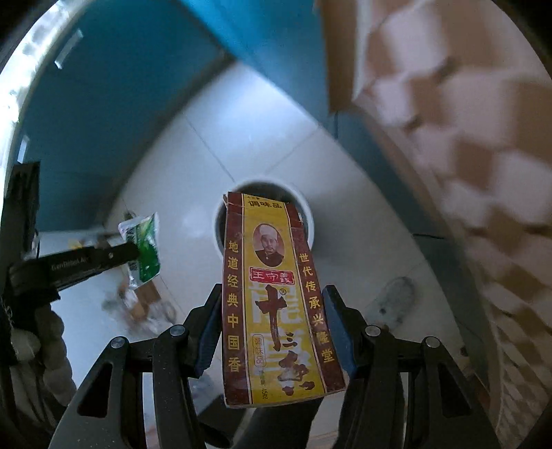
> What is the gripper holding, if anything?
It is holding a yellow and maroon box with a man's portrait and large characters on the front.
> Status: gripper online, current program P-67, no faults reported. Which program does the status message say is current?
Program P-67.
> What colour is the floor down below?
The floor is a pale grey.
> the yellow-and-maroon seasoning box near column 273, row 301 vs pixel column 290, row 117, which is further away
Probably pixel column 290, row 117.
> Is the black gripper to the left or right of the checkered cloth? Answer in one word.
Left.
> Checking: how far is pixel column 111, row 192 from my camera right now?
0.927 meters.
